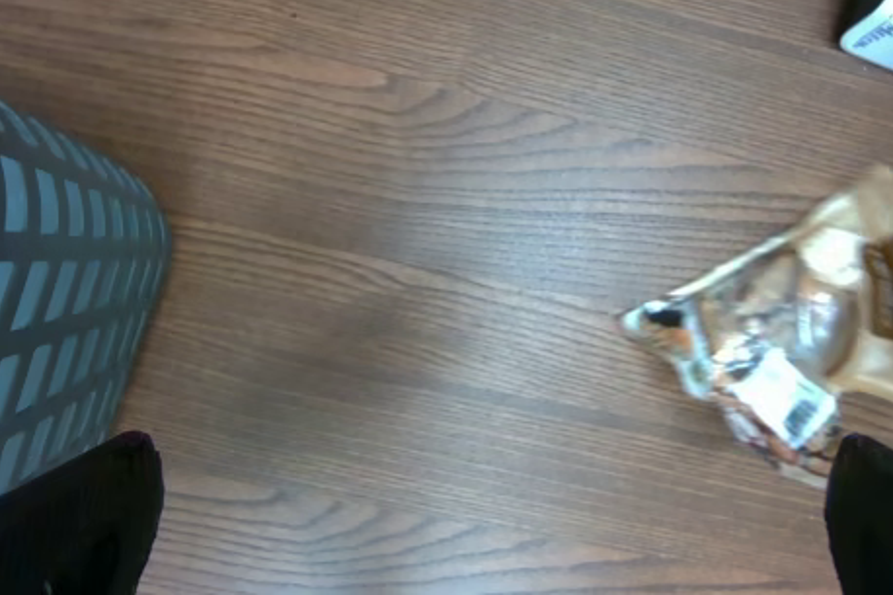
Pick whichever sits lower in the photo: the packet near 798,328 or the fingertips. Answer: the fingertips
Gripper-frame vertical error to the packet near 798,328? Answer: 17.6 cm down
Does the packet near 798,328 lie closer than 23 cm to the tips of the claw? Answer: no
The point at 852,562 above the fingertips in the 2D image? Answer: no
